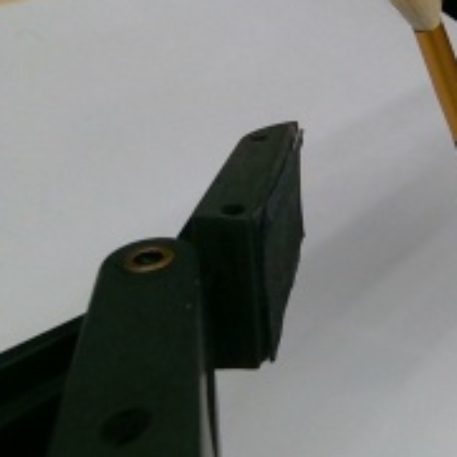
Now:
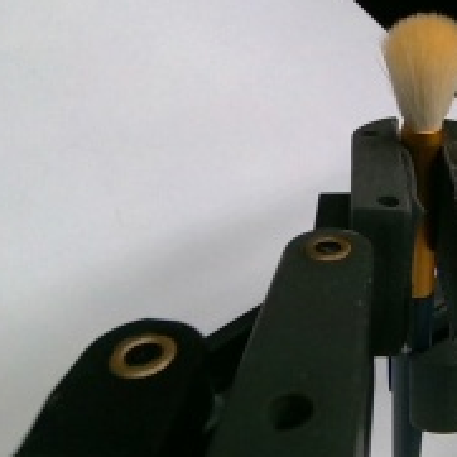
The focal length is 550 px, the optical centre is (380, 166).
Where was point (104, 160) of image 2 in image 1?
[185, 154]
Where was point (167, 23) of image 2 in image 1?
[221, 29]
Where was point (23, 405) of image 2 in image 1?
hidden
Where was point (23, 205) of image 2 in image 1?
[125, 200]
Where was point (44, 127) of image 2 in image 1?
[131, 134]
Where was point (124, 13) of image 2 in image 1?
[183, 26]
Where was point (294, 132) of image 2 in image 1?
[347, 108]
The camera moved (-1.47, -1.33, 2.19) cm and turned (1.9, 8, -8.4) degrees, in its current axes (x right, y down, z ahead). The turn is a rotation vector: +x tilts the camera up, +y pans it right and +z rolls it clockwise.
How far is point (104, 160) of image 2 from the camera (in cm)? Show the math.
In image 1: (185, 154)
Lens distortion: small
With the camera's turn undone = (185, 154) rotated by (-1.9, -8, 8.4) degrees = (97, 136)
Disparity in y = 136 − 160 = -24 px
Pixels from centre = 136 − 166 = -30 px
Depth = (focal length × move down − pixels from centre × move ahead) ÷ disparity = (550 × (-1.33) − (-30) × 2.19) ÷ (-24) = (-731.5 − (-65.7)) ÷ (-24) = -665.8 ÷ (-24) = 27.7 cm
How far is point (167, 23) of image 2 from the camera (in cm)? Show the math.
In image 1: (221, 29)
Lens distortion: small
With the camera's turn undone = (221, 29) rotated by (-1.9, -8, 8.4) degrees = (158, 14)
Disparity in x = 158 − 167 = -9 px, too small to triangulate
Estimated depth ≈ 37.8 cm
